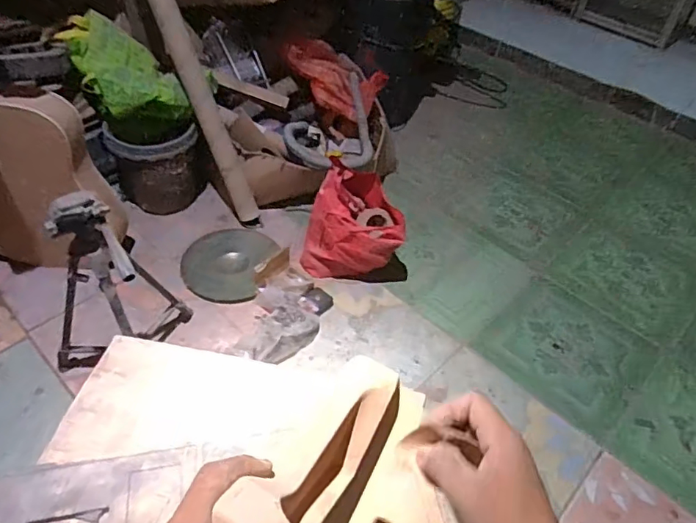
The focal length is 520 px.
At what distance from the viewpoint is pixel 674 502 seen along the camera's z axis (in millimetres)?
1085

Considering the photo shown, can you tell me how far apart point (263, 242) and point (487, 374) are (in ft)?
2.45

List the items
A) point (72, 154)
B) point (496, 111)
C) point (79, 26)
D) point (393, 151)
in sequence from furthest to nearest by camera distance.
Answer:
point (496, 111), point (393, 151), point (79, 26), point (72, 154)

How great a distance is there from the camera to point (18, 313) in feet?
4.43

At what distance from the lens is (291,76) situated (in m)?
1.79

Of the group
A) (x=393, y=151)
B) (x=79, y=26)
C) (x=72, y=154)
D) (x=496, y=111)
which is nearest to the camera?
(x=72, y=154)

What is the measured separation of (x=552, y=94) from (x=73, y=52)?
5.643ft

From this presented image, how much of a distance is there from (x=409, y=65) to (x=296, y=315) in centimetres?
124.6

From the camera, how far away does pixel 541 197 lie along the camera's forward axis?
1763 millimetres

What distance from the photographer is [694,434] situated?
1.18 meters

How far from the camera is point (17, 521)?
637 mm

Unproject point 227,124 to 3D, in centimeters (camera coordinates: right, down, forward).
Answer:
(-35.6, -40.4, 153.4)

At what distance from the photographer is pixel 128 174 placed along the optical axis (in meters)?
1.59

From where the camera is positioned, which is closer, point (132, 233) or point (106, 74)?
point (106, 74)

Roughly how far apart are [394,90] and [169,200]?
98.8 cm

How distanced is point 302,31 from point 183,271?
0.92 meters

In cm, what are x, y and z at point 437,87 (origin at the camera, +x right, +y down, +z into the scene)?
(37.0, -72.0, 215.8)

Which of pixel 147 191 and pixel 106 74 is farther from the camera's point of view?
pixel 147 191

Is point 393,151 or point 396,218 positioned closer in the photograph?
point 396,218

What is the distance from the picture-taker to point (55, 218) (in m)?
0.90

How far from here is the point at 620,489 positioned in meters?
1.11

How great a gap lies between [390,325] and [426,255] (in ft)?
0.91

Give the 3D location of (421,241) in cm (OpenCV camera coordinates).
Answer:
(22.7, -6.3, 161.6)
